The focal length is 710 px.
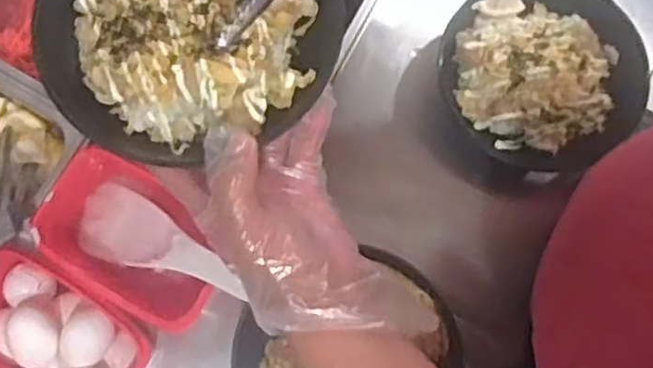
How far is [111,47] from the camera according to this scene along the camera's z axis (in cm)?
41.7

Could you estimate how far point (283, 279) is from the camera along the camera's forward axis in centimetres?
37.9

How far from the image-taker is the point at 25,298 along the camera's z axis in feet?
2.016

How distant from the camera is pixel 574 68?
63.9cm

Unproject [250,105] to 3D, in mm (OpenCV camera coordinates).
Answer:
(-45, -47, 419)

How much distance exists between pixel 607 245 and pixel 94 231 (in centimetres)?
44.5

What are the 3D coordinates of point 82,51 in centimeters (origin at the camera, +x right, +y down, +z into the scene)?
(-15.3, -8.3, 43.5)

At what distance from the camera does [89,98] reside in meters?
0.424

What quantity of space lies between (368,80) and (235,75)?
36.0 cm

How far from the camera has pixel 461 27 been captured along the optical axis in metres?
0.658

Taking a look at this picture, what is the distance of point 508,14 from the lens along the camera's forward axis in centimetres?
65.4

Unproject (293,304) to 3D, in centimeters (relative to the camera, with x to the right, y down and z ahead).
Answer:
(-1.8, 6.1, 38.5)

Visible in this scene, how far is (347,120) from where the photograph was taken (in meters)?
0.747

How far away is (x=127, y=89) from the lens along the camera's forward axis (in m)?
0.409
